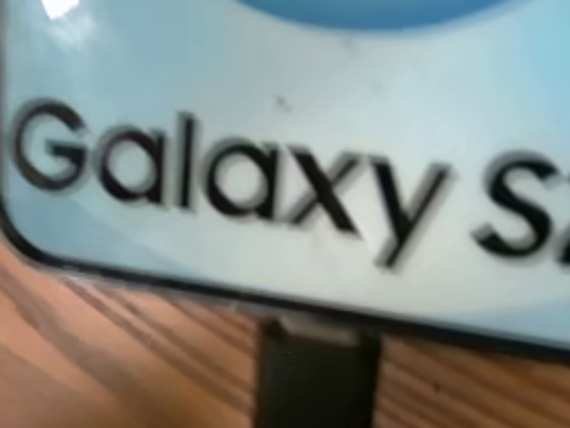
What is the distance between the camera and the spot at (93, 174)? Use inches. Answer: 2.8 inches.
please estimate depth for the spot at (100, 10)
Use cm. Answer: 6.7 centimeters.
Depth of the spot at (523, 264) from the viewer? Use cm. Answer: 6.1 centimeters.
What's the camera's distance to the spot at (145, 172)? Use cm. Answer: 6.9 centimeters.
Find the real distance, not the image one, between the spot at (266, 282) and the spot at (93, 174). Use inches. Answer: 0.8 inches.
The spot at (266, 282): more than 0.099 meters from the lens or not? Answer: No.
